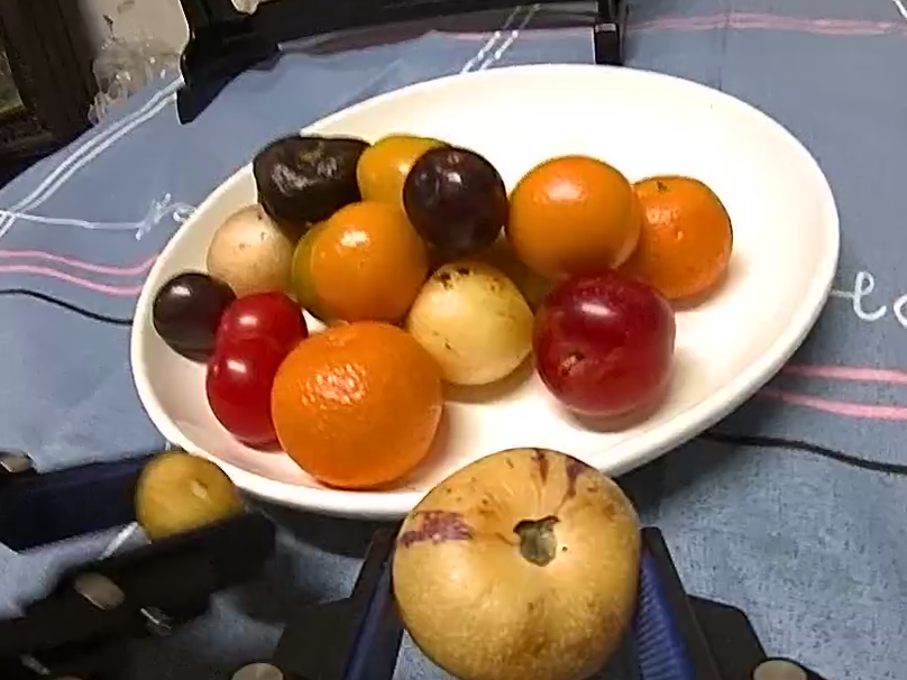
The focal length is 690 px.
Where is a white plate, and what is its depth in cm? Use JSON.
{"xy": [633, 120], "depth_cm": 29.6}
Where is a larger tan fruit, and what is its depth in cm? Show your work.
Pixel: (515, 561)
Edge pixels: (393, 570), (638, 570)
Size in pixels = 638 - 393 = 245 px
Actual size ~ 3.8 cm
Depth = focal length * actual size / size in pixels = 690 * 3.8 / 245 = 10.7 cm
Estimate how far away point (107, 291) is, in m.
0.306
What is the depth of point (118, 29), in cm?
129.0
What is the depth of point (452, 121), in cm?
32.5
